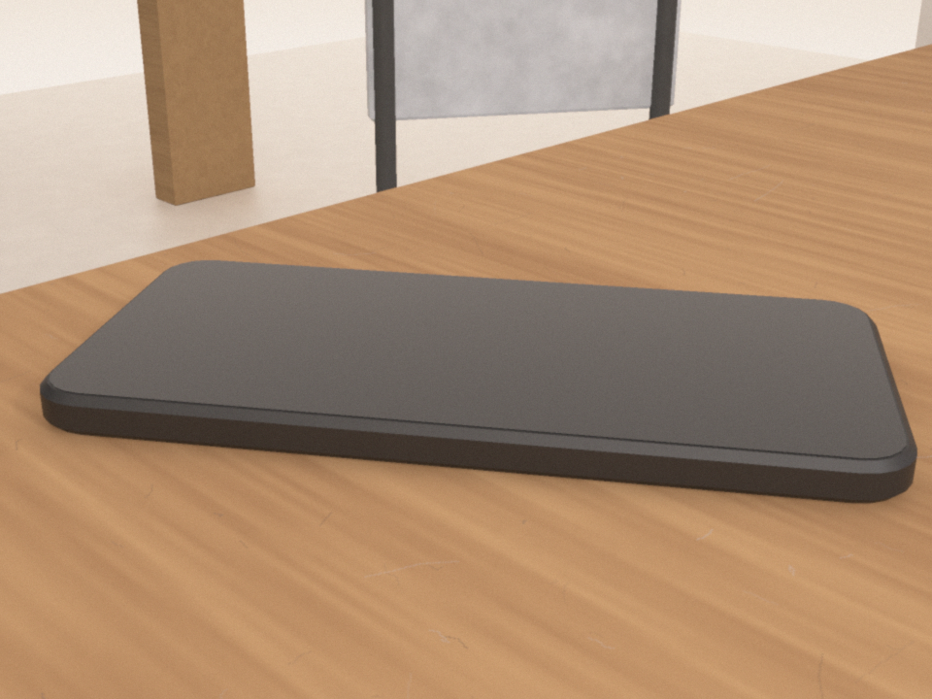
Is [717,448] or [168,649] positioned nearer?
[168,649]

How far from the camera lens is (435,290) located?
0.273 metres

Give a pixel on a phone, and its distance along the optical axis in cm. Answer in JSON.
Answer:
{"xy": [499, 379], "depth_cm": 23.2}

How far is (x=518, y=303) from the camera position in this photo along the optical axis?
0.874 feet

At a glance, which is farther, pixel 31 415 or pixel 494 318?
pixel 494 318

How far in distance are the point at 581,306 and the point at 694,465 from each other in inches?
2.56

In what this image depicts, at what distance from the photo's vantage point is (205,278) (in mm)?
279

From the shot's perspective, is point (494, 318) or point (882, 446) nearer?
point (882, 446)

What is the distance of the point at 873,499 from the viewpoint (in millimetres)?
206

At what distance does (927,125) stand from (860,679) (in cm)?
32.7

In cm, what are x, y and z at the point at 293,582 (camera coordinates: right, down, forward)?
(-2.5, 3.4, 18.6)

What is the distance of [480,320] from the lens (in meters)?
0.257

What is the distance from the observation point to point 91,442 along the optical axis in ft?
0.741

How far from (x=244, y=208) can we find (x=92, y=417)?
318.6cm

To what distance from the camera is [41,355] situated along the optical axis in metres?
0.260

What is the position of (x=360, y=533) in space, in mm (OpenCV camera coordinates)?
(-17, 29, 198)

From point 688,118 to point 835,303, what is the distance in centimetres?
20.2

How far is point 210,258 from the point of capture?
1.035 ft
